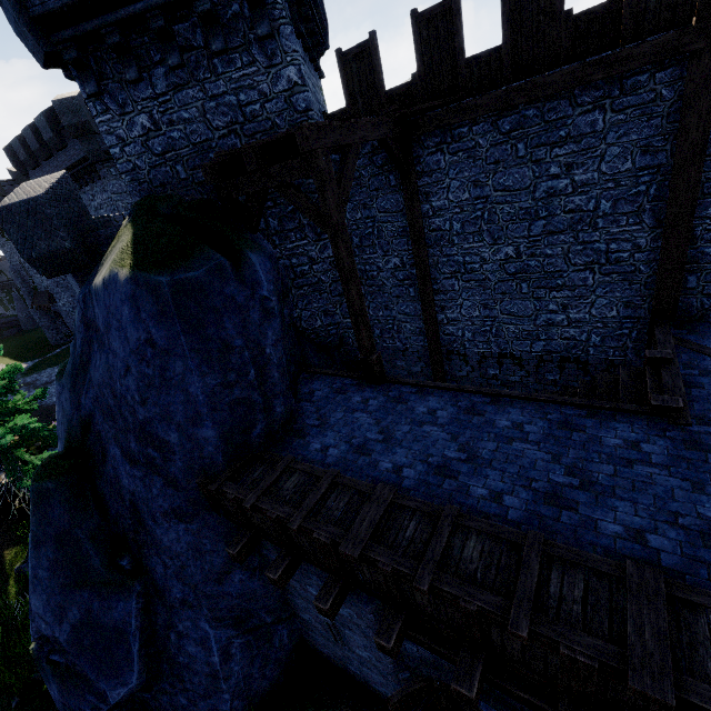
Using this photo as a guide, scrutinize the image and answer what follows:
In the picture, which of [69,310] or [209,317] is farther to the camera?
[69,310]

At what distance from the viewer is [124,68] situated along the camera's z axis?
24.8 feet

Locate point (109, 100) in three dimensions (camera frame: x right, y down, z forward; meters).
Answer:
(-5.51, -5.71, 7.96)

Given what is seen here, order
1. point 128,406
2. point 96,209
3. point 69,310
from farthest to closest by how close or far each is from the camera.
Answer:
point 69,310 → point 96,209 → point 128,406

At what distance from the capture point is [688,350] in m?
6.51

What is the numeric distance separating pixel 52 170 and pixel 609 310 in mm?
33092

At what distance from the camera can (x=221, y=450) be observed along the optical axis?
6.70 meters

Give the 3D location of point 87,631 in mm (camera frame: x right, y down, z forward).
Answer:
(-5869, 6040, 7777)

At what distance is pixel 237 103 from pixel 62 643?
41.3 feet

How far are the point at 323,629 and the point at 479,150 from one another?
10701 mm

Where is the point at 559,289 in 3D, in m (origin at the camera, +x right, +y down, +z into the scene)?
(4.74, -1.54, 8.27)

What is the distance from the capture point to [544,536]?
4219 mm

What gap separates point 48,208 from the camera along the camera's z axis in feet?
27.4

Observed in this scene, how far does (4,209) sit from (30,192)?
0.68 metres

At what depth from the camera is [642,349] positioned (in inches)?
315

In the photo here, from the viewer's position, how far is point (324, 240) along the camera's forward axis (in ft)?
30.2

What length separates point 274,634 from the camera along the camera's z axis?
26.1 ft

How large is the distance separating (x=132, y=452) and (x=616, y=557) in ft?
26.6

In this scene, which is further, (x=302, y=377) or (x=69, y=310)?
(x=69, y=310)

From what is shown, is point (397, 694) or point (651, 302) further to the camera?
point (651, 302)

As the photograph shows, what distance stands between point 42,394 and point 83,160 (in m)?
16.0

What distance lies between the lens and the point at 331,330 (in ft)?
34.1

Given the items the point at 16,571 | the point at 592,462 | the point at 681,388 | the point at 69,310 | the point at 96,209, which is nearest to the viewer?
the point at 592,462
